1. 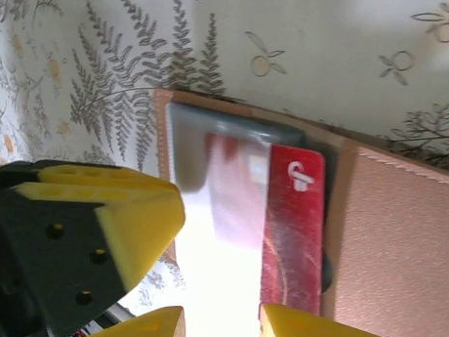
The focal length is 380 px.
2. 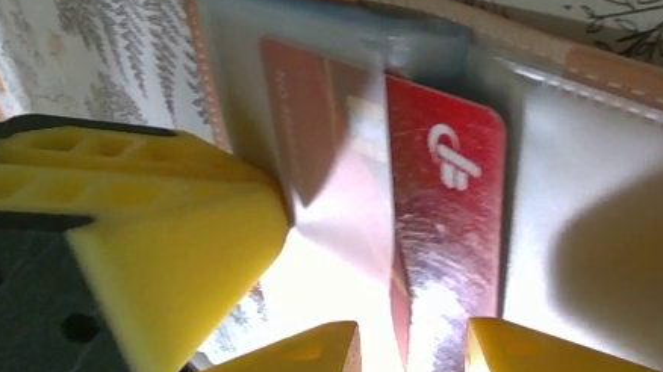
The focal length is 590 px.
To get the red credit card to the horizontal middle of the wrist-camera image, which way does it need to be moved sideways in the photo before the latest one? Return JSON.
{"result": "left"}
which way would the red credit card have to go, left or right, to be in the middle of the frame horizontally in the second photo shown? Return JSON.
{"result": "left"}
